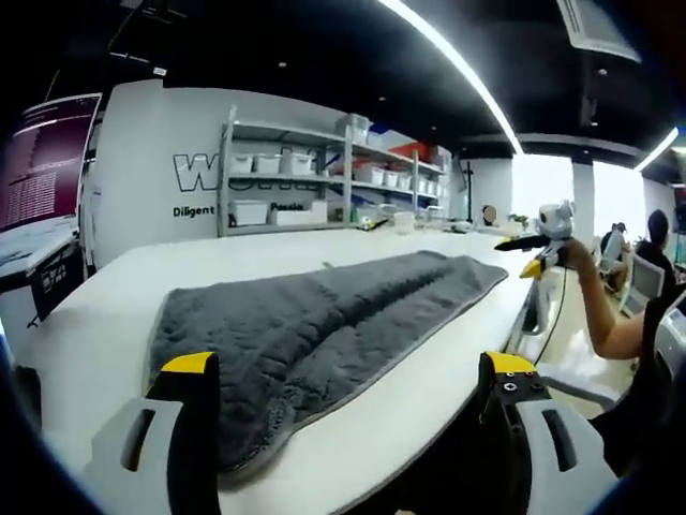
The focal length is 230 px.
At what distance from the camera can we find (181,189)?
2.045m

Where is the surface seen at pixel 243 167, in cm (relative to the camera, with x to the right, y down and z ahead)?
(-110.0, -93.8, 211.2)

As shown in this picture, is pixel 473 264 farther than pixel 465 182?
No

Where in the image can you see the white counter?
(97,310)

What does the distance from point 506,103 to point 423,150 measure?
2.435 m

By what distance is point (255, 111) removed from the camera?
241.9 cm

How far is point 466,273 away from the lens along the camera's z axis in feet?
1.510

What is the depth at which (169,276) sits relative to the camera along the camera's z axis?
376mm

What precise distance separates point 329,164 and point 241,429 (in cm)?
353.2

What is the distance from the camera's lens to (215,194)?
7.697 ft

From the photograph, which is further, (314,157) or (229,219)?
(314,157)

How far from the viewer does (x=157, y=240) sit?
192.4cm

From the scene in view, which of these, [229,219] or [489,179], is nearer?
[229,219]

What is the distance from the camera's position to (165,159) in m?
1.812

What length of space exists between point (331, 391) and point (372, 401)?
31mm

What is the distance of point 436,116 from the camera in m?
3.551

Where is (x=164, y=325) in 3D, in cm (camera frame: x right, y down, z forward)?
(-21.2, 8.0, 19.1)

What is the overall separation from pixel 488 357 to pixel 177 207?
9.501 ft
